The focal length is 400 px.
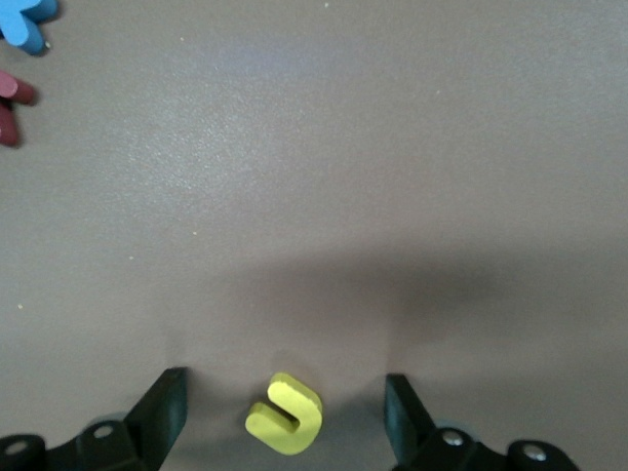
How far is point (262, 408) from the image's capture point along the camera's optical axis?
143 mm

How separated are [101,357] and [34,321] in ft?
0.10

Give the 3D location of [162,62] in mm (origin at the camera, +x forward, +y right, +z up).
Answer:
(142, -54, 62)

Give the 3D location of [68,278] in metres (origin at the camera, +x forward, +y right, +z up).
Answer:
(0.149, -0.093, -0.016)

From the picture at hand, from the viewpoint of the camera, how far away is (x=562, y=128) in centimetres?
13.8

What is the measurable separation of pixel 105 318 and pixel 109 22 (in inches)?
4.28

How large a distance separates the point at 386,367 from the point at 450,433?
42 millimetres

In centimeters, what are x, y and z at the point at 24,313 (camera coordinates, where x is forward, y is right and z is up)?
(15.1, -11.1, -3.0)

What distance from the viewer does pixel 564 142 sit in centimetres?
13.9

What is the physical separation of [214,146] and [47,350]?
0.335ft

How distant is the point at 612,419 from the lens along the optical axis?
0.14 meters

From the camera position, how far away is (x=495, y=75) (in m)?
0.14

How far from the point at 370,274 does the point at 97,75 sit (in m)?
0.12

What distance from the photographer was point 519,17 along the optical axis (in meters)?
0.14

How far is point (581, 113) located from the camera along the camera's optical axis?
13.8 cm

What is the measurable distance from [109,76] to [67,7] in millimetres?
28

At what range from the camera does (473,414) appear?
146 mm

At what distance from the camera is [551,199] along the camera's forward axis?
14.0cm
